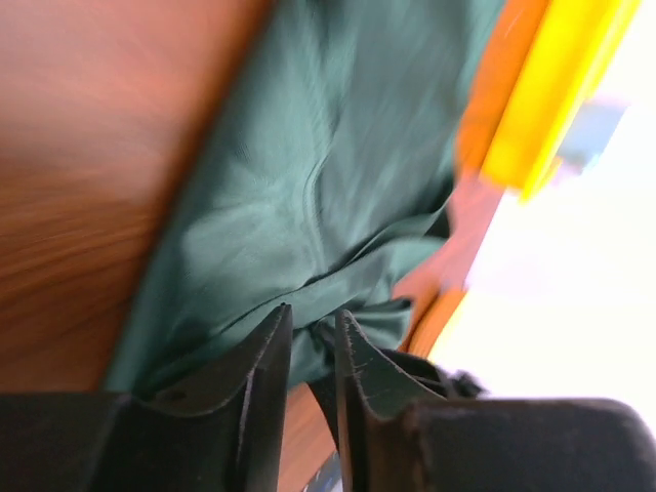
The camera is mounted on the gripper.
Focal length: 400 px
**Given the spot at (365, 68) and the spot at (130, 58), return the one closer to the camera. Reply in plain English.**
Of the spot at (130, 58) and the spot at (365, 68), the one nearer the lens is the spot at (130, 58).

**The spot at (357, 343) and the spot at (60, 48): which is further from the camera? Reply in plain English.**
Of the spot at (357, 343) and the spot at (60, 48), the camera is farther from the spot at (357, 343).

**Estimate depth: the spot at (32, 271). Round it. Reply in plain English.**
Relative to the camera, the spot at (32, 271) sits at a depth of 9 centimeters.

